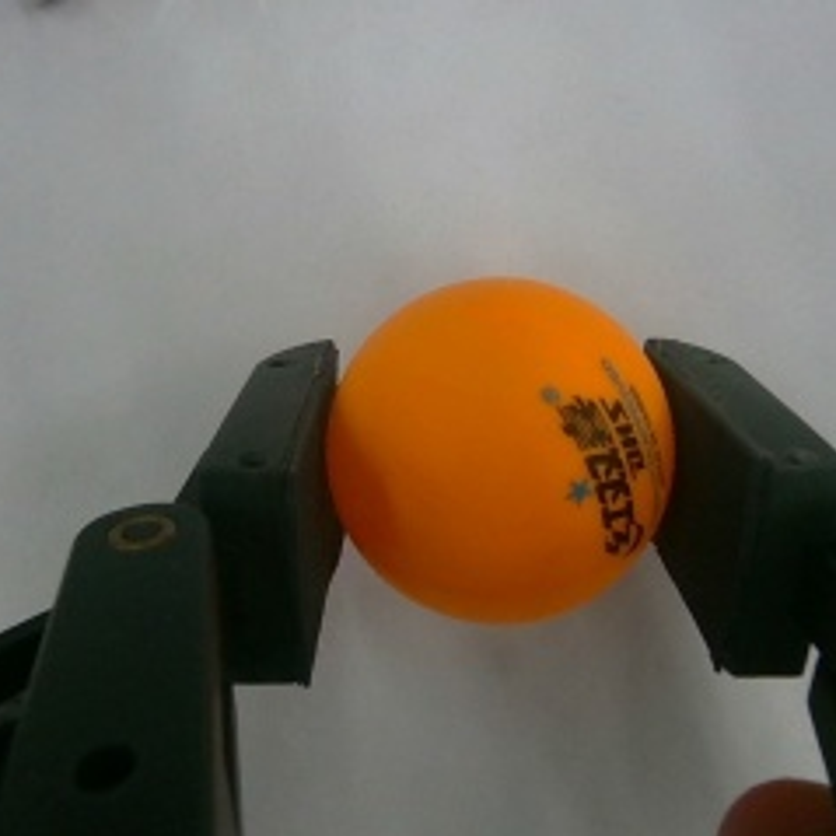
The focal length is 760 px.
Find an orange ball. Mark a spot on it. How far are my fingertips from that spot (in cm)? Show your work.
Where the fingertips would meet: at (495, 477), depth ≈ 11.2 cm
Orange ball: at (501, 431), depth ≈ 8.2 cm
Forward = object depth − fingertip depth = 8.2 − 11.2 = -3.0 cm
Right of the fingertips ≈ -0.2 cm
Down from the fingertips ≈ -0.7 cm
Straight-line distance = √(forward² + right² + down²) = √((-3.0)² + (-0.2)² + (-0.7)²) = 3.1 cm
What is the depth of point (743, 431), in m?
0.079
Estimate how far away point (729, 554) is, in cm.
8.0
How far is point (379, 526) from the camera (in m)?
0.087
